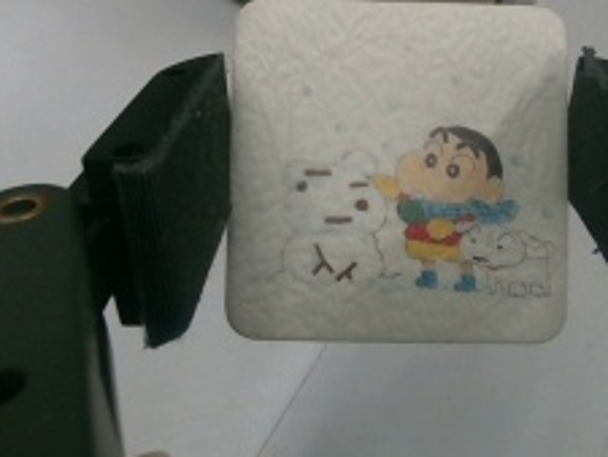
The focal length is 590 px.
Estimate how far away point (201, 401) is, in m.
0.182
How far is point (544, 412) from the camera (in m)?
0.189
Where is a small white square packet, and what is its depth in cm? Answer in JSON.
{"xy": [395, 228], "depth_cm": 9.0}
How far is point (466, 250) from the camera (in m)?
0.090
